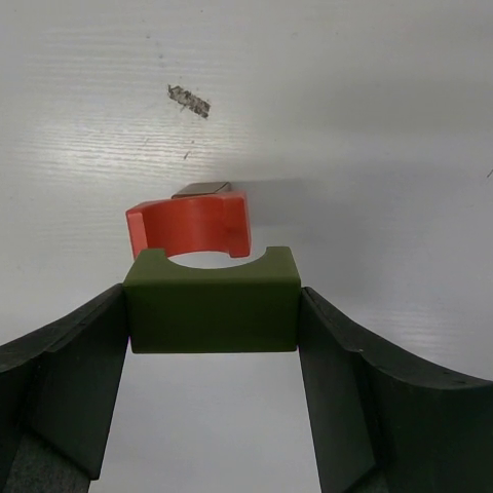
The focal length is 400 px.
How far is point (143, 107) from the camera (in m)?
0.271
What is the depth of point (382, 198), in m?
0.274
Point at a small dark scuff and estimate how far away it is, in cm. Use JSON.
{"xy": [177, 92], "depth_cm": 26.7}
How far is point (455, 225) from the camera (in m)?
0.274
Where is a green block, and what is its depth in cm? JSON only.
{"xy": [238, 308], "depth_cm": 13.6}
